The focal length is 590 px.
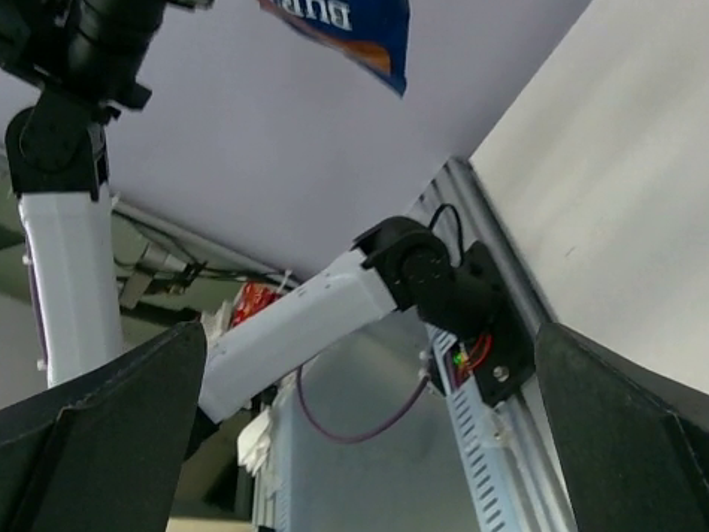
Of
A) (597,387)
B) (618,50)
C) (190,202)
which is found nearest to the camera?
(597,387)

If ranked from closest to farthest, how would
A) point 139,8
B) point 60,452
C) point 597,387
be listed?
point 60,452 → point 597,387 → point 139,8

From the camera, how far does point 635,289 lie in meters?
0.445

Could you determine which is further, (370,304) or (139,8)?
(370,304)

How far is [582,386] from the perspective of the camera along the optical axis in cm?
11.6

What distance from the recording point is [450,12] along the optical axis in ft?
2.348

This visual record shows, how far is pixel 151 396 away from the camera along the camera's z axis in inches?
4.58

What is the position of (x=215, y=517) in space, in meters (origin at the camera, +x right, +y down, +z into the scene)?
(-0.459, 0.832, 1.954)

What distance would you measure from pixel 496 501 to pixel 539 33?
0.570 m

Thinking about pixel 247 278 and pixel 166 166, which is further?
pixel 247 278

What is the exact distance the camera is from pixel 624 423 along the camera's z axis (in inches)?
3.78

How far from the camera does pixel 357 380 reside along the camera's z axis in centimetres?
79.7

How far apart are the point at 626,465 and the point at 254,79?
72.7cm

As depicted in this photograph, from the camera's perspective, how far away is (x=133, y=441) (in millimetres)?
108

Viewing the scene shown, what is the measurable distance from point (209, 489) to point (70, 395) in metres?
3.917

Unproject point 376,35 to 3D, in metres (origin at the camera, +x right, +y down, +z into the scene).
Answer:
(0.014, -0.143, 0.359)

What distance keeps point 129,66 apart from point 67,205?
4.47 inches

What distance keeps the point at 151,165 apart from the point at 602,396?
78.6cm

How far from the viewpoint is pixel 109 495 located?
9.9 cm

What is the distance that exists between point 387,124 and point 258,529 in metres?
0.587

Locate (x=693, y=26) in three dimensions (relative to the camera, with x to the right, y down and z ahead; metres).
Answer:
(0.304, -0.215, 0.506)

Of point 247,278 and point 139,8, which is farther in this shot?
point 247,278

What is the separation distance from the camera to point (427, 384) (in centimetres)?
64.0
